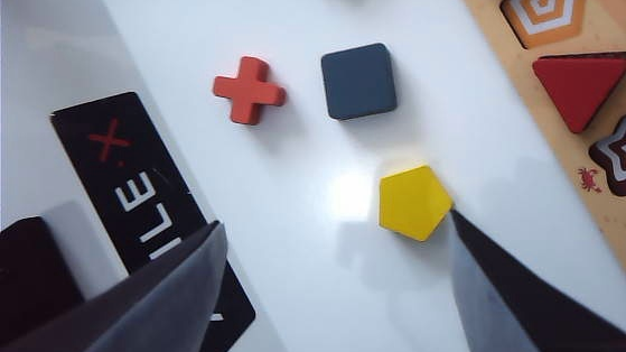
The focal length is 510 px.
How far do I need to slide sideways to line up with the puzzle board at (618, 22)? 4.4 in to the right.
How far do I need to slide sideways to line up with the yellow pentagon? 1.3 in to the right.
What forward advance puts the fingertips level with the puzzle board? 3.6 in.
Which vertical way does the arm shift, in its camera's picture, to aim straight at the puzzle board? Up.
